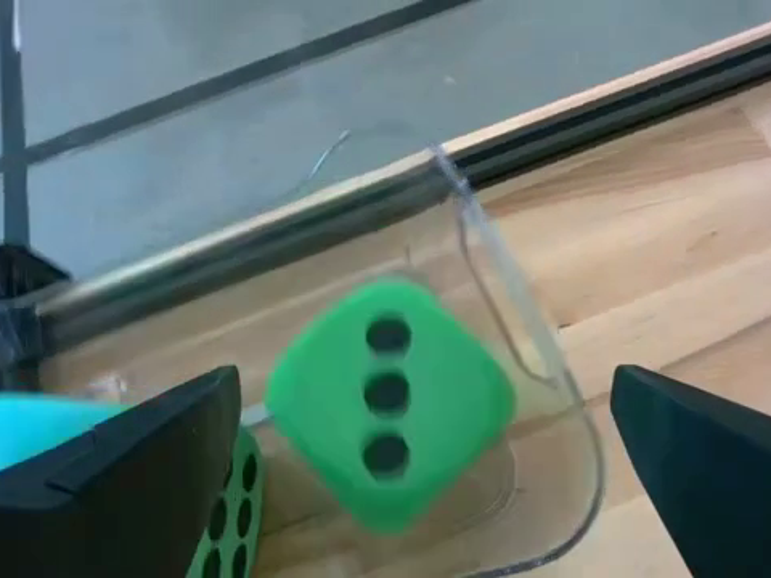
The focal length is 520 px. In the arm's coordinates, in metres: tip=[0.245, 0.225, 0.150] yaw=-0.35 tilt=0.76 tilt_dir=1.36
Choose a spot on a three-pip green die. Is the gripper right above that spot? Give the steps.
Three-pip green die: pixel (386, 400)
Where the gripper would land: (440, 433)
Error right in the picture ≈ -0.018 m
Error up in the picture ≈ 0.012 m
Picture right, in the arm's axes = (cos(yaw), sin(yaw)) = (cos(-0.35), sin(-0.35)) = (0.939, -0.343)
Picture up, in the arm's axes = (-sin(yaw), cos(yaw)) = (0.343, 0.939)
Move = error right * picture right + error up * picture up = -0.018 * (0.939, -0.343) + 0.012 * (0.343, 0.939) = (-0.013, 0.017) m
Target = tip + move = (0.245, 0.225) + (-0.013, 0.017) = (0.232, 0.242) m
Distance to move = sqrt((-0.013)^2 + 0.017^2) = 0.021 m
Lined up (within 0.02 m)? 0.021 >= 0.02, so no
